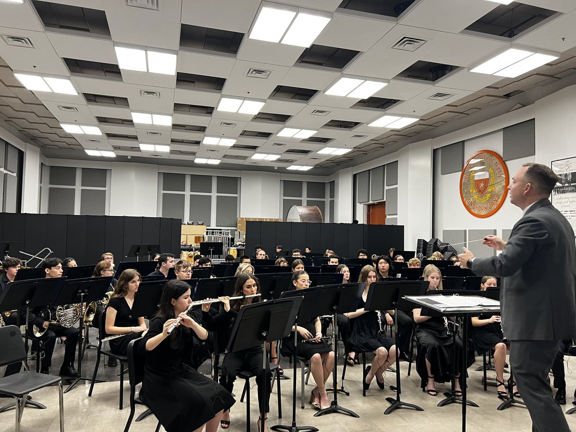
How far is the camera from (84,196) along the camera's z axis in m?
18.9

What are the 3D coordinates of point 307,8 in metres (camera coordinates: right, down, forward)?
(0.27, -2.83, 5.72)

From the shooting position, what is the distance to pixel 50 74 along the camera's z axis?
840cm

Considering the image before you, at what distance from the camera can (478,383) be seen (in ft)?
16.7

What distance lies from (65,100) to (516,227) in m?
10.3

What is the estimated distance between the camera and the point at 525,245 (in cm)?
254

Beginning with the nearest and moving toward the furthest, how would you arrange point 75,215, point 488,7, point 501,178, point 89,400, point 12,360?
point 12,360
point 89,400
point 488,7
point 501,178
point 75,215

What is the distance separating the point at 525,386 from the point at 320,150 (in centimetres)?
1317

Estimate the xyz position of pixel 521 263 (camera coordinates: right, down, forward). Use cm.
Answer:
(140, 29, 252)

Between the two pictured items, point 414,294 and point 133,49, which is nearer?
point 414,294

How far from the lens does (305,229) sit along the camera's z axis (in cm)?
1563

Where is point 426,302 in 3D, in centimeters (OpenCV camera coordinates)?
(101, 63, 307)

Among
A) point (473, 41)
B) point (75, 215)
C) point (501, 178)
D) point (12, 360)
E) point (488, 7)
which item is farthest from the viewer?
point (75, 215)

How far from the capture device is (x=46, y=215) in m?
13.2

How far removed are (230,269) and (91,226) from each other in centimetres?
804

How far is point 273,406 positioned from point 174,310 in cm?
165

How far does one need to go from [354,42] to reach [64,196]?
16355 millimetres

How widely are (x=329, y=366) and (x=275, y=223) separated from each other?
11.1 meters

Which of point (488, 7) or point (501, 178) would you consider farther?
point (501, 178)

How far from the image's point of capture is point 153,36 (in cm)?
658

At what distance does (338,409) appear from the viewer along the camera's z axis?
4164 mm

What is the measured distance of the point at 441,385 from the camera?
502 cm

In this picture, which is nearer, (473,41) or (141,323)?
(141,323)
